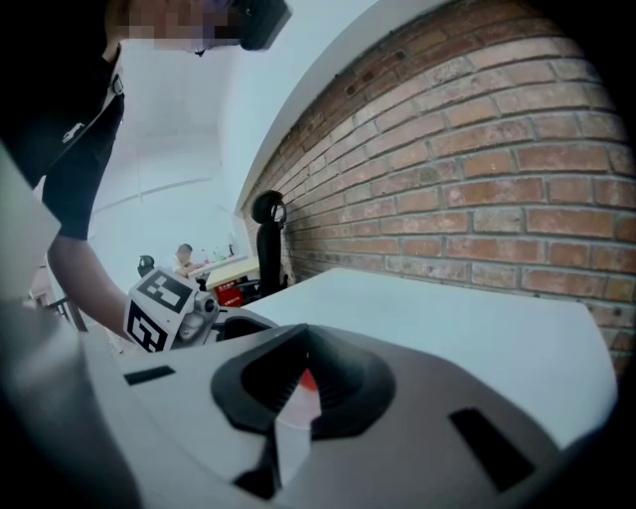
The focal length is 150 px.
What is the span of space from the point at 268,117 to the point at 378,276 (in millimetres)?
780

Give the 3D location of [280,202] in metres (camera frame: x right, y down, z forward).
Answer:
(-0.175, -0.272, 0.761)

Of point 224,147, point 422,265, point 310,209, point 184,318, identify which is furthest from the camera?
point 224,147

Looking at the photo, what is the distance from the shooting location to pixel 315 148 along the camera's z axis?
21.74 inches

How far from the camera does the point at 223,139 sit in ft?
5.079

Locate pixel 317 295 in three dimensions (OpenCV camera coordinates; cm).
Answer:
(1.1, 12.7, 44.5)

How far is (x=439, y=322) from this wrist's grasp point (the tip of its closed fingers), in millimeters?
269

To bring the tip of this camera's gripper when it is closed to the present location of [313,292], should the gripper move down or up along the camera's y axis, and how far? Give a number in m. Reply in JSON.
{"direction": "down", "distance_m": 0.071}

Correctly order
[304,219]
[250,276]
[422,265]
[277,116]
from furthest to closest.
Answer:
1. [250,276]
2. [304,219]
3. [277,116]
4. [422,265]

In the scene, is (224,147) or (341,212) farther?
(224,147)

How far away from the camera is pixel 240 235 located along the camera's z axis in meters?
2.146

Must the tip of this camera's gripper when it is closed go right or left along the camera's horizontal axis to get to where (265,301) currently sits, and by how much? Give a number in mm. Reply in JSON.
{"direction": "left", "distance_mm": 152}

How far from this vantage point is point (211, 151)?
187.1 centimetres

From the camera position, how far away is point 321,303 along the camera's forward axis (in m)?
0.397

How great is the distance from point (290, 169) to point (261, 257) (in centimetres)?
49.8

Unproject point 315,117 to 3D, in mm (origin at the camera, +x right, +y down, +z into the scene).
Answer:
(7, -550, 487)

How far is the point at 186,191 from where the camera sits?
5.693 ft

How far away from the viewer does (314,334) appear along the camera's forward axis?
9.9 centimetres

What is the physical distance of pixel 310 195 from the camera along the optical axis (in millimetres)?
674

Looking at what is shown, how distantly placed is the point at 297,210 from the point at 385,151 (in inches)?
21.41

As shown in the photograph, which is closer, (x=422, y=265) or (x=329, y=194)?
(x=422, y=265)

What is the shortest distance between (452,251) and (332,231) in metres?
0.429

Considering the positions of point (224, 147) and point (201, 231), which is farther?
point (201, 231)

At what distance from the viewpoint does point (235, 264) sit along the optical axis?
4.690 feet

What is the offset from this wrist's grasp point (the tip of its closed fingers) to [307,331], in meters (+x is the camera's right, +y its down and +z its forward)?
(0.002, 0.004, -0.003)

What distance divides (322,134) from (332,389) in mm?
692

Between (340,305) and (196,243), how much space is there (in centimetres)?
232.2
